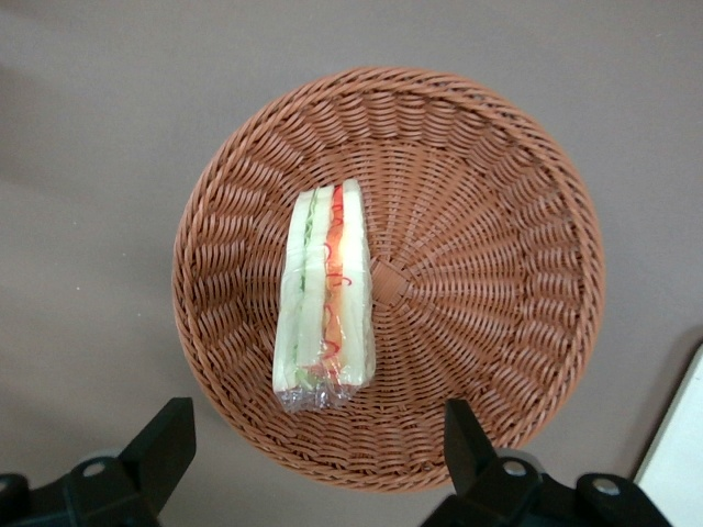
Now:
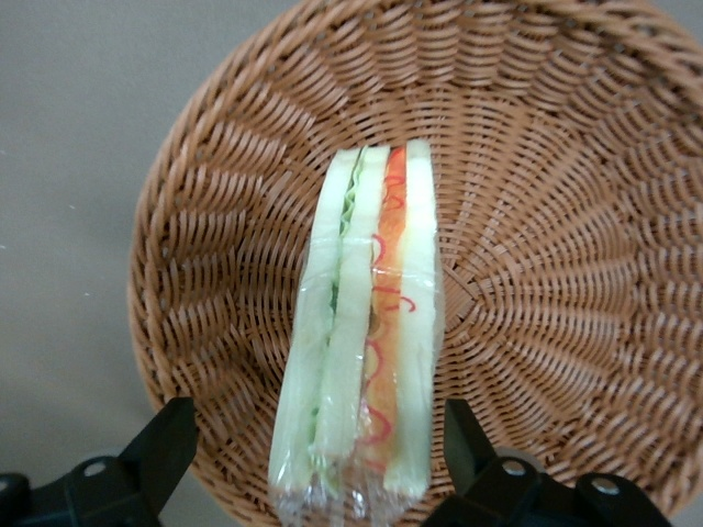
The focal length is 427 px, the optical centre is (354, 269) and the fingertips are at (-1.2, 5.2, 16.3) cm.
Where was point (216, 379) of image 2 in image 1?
[237, 359]
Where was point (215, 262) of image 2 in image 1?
[227, 278]
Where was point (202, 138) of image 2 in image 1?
[211, 197]
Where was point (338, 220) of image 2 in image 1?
[303, 237]
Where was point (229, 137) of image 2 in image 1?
[227, 194]
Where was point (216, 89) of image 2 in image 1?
[217, 165]
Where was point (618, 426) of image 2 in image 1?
[524, 357]
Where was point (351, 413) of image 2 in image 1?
[315, 343]
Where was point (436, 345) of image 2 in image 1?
[365, 302]
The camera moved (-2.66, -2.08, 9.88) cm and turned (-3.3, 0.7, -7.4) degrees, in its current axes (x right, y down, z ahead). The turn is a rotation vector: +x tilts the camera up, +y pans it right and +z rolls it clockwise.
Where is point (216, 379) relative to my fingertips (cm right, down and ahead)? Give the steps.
Match in image 1: (237, 359)
Lens distortion: small
With the camera's turn undone = (237, 359) rotated by (3.3, -0.7, 7.4) degrees = (224, 318)
Shift in y = 318 - 379 = -61 px
Pixels from centre = 318 - 269 = 49 px
Depth = (focal length * move down - pixels from centre * move ahead) / shift = (427 * (-2.08) - 49 * 9.88) / (-61) = (-888.16 - 484.12) / (-61) = -1372.28 / (-61) = 22.5 cm
Right of the camera = (x - centre x) * depth / focal length = (216 - 354) * 22.5 / 427 = -7.3 cm
Down from the camera = (y - centre y) * depth / focal length = (379 - 269) * 22.5 / 427 = 5.8 cm
From the fingertips = (right, down, depth) - fingertips = (-7.3, 5.8, 22.5) - (-1.2, 5.2, 16.3) = (-6.1, 0.6, 6.2) cm
Between the fingers? no
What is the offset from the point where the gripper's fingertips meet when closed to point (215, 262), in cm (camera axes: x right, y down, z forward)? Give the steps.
Match in image 1: (227, 278)
Lens distortion: small
With the camera's turn undone = (227, 278) rotated by (3.3, -0.7, 7.4) degrees = (223, 237)
Shift in y = 237 - 262 = -25 px
Pixels from centre = 237 - 269 = -32 px
Depth = (focal length * move down - pixels from centre * move ahead) / shift = (427 * (-2.08) - (-32) * 9.88) / (-25) = (-888.16 - (-316.16)) / (-25) = -572 / (-25) = 22.9 cm
Right of the camera = (x - centre x) * depth / focal length = (215 - 354) * 22.9 / 427 = -7.5 cm
Down from the camera = (y - centre y) * depth / focal length = (262 - 269) * 22.9 / 427 = -0.4 cm
From the fingertips = (right, down, depth) - fingertips = (-7.5, -0.4, 22.9) - (-1.2, 5.2, 16.3) = (-6.3, -5.6, 6.6) cm
Between the fingers? no
